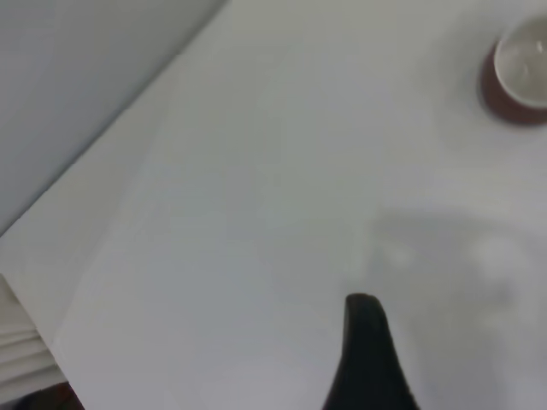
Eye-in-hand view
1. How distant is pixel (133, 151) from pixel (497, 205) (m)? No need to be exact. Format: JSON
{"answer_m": 0.45}
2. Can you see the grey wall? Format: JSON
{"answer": true}
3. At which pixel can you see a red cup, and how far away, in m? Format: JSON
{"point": [520, 77], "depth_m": 0.55}
